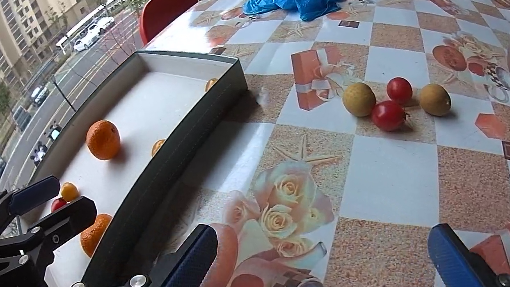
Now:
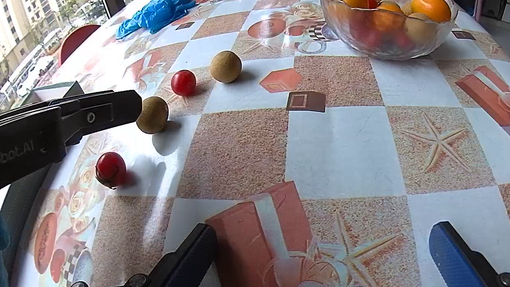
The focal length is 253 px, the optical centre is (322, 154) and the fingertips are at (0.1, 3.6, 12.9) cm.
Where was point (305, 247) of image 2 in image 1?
out of view
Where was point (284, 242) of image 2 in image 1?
out of view
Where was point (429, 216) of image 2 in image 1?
out of view
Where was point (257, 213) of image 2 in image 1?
[503, 244]
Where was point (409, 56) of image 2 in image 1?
out of view
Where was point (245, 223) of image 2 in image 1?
[497, 251]
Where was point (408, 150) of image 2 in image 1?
out of view
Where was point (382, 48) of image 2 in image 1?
out of view
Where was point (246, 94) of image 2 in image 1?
[469, 133]
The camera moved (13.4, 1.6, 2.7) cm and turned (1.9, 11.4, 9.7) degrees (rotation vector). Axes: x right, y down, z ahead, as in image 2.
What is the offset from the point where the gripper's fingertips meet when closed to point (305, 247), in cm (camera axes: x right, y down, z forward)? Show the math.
Same point in image 1: out of view, so can't triangulate
Depth by eye ≈ 11.0 cm
Right of the camera ≈ -0.7 cm
Down from the camera ≈ 4.2 cm
Offset = (right, down, depth) − fingertips = (-0.7, 4.2, 11.0) − (0.1, 3.6, 12.9) = (-0.8, 0.6, -1.9) cm
Would closing now pinch that exact spot? yes
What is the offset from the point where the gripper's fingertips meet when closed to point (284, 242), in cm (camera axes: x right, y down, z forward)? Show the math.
Same point in image 1: out of view, so can't triangulate
Depth by eye ≈ 11.2 cm
Right of the camera ≈ -1.8 cm
Down from the camera ≈ 4.1 cm
Offset = (right, down, depth) − fingertips = (-1.8, 4.1, 11.2) − (0.1, 3.6, 12.9) = (-1.9, 0.5, -1.7) cm
Would closing now pinch that exact spot? yes
